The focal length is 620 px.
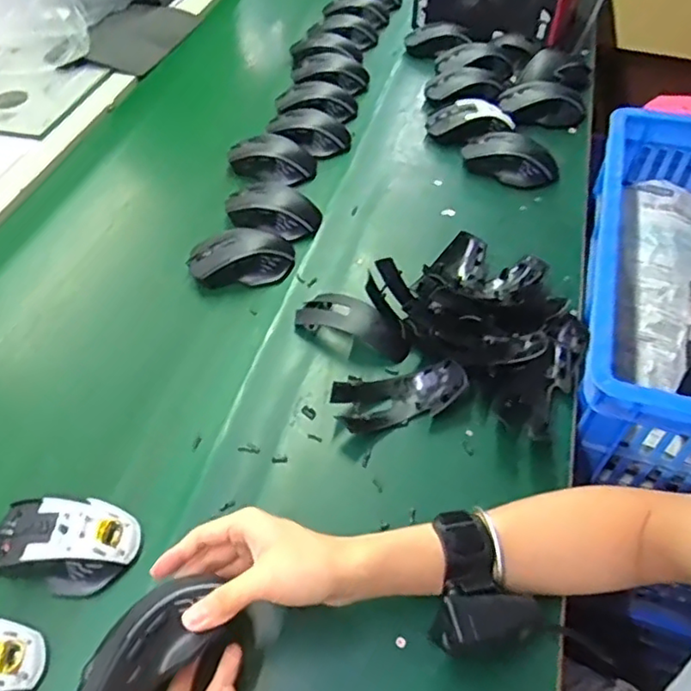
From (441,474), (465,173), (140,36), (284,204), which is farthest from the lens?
(140,36)

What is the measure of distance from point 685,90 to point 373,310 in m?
1.319

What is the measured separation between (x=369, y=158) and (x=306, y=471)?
0.484 meters

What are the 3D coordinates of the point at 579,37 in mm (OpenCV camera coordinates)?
(387, -512, 1065)

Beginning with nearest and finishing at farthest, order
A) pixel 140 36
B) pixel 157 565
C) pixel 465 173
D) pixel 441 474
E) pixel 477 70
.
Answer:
pixel 157 565 < pixel 441 474 < pixel 465 173 < pixel 477 70 < pixel 140 36

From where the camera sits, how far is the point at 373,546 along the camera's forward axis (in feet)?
1.367

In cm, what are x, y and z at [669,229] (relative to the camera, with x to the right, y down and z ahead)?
(39.6, -14.2, 78.9)

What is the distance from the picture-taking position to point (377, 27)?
1080 mm

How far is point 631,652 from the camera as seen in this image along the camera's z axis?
0.857m

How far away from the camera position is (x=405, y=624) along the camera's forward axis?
44.6cm

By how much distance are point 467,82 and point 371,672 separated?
777 mm

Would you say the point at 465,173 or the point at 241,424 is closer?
the point at 241,424

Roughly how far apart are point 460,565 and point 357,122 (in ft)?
2.221

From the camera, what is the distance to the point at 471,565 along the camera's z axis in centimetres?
41.9

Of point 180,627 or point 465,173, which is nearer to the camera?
point 180,627

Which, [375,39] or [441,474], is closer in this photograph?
[441,474]

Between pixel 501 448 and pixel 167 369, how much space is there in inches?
13.36

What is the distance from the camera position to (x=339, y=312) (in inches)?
24.50

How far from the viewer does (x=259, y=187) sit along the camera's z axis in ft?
2.426

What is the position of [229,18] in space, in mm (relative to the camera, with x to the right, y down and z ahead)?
(-233, -652, 1237)

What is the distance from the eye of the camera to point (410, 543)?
0.420 metres

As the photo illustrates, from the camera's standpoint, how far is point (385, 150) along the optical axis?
2.788ft

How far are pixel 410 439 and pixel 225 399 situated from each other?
177 mm
